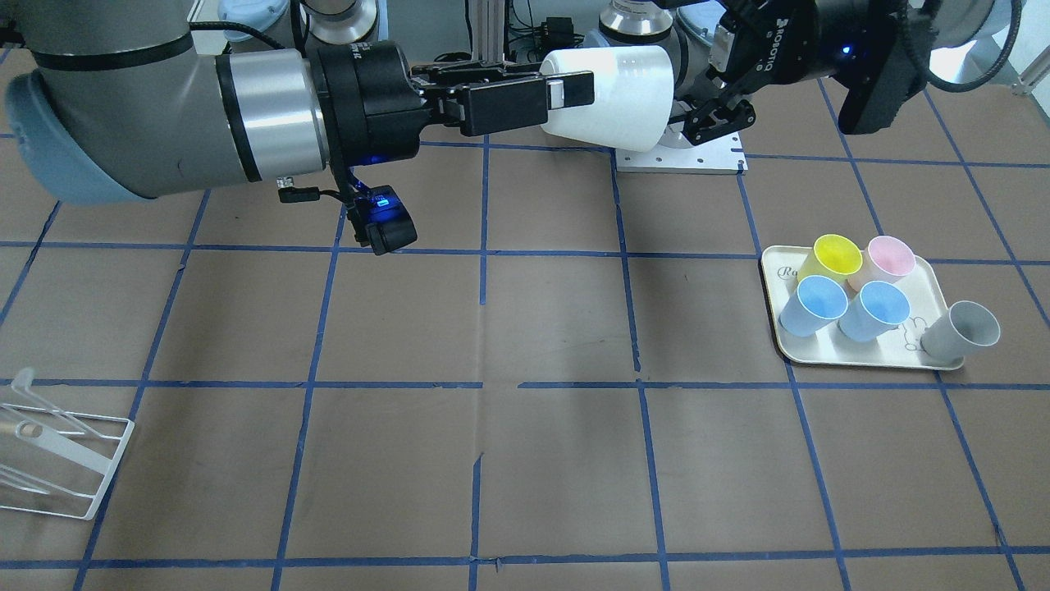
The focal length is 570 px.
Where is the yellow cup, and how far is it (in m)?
(832, 254), 0.942 m
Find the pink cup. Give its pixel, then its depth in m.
(887, 258), 0.943 m
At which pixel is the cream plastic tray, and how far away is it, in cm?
(903, 347), 91.1 cm
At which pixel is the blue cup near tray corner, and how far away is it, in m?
(816, 300), 0.906 m
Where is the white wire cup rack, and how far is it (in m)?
(55, 463), 0.759 m
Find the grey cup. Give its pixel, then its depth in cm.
(966, 326), 88.3 cm
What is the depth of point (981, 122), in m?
1.180
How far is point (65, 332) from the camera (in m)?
0.865
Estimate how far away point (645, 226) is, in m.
1.018
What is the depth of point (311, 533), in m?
0.740
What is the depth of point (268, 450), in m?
0.795
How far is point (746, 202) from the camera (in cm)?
104.7
